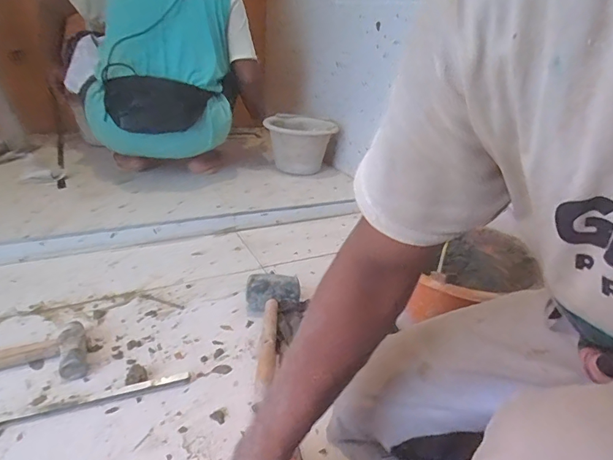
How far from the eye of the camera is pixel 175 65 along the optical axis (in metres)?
1.181

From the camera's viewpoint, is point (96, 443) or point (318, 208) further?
point (318, 208)

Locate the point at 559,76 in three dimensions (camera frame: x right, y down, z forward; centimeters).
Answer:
(12.3, -7.5, 20.3)

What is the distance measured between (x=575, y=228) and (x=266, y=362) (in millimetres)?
542

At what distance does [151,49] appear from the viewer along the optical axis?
1154 millimetres

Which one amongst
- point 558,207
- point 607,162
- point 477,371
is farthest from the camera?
point 477,371

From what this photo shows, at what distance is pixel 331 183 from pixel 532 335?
3.059 feet

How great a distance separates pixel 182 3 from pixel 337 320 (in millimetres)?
1082

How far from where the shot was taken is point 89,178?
50.23 inches

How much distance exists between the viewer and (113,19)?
111.4cm

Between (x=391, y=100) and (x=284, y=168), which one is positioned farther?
(x=284, y=168)

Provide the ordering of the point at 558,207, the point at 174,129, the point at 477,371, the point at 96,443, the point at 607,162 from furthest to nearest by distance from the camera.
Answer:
the point at 174,129 > the point at 96,443 > the point at 477,371 > the point at 558,207 > the point at 607,162

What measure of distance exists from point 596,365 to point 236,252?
2.888 ft

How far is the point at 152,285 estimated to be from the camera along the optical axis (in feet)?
2.992

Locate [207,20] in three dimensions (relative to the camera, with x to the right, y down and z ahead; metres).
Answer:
(-0.272, -0.578, 1.197)

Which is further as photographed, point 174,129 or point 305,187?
point 305,187

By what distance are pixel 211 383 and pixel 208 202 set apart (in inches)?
23.95

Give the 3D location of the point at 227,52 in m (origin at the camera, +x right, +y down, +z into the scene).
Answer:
(-0.229, -0.514, 1.253)

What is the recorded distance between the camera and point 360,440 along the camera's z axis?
0.584 meters

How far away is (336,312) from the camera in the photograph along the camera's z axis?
395 millimetres

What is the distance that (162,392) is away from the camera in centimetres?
65.7

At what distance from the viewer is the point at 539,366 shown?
0.418 m

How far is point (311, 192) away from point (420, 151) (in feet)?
3.269
